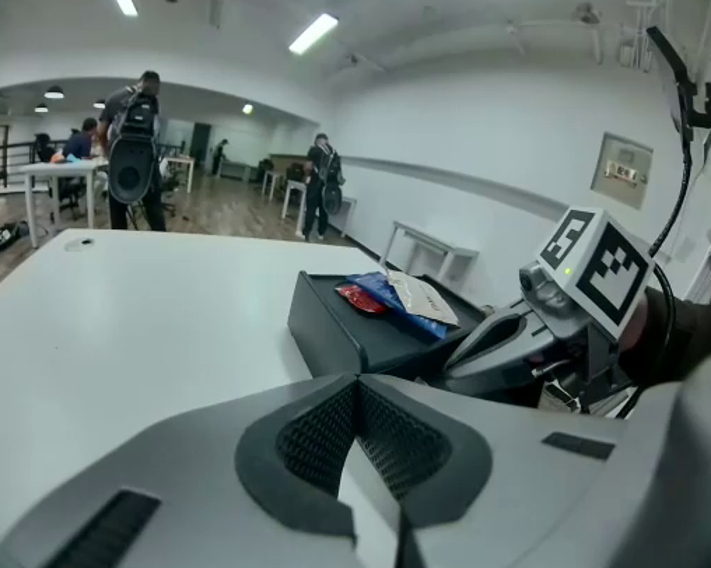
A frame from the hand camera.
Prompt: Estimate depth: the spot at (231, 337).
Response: approx. 0.220 meters

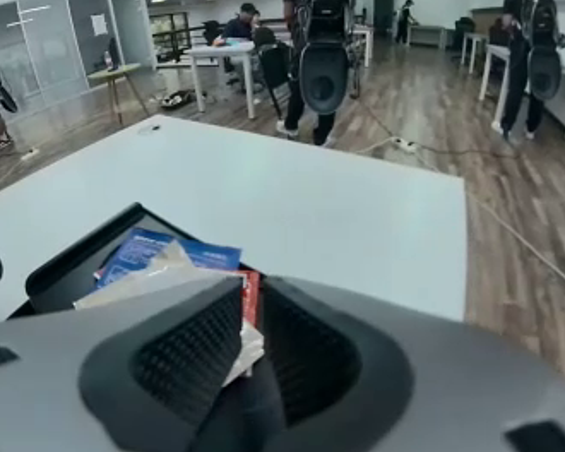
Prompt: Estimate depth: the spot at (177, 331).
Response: approx. 0.070 meters

